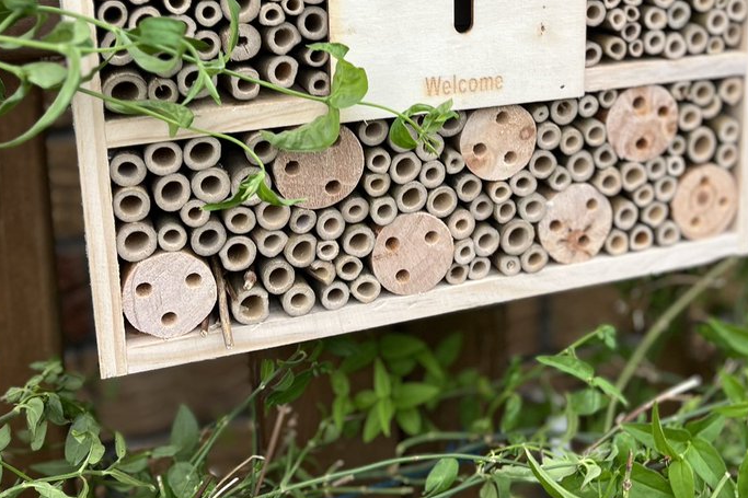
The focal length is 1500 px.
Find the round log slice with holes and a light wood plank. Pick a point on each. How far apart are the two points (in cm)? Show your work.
Round log slice with holes: pixel (169, 293), depth ~ 58.0 cm
Light wood plank: pixel (433, 300), depth ~ 62.8 cm
Difference in the image plane ~ 10.2 cm
Depth difference = 62.8 - 58.0 = 4.8 cm
Distance = sqrt(difference in the image plane**2 + depth difference**2) = sqrt(10.2**2 + 4.8**2) = 11.3 cm
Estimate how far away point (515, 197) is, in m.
0.655
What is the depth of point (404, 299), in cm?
62.3
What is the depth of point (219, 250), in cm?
59.0
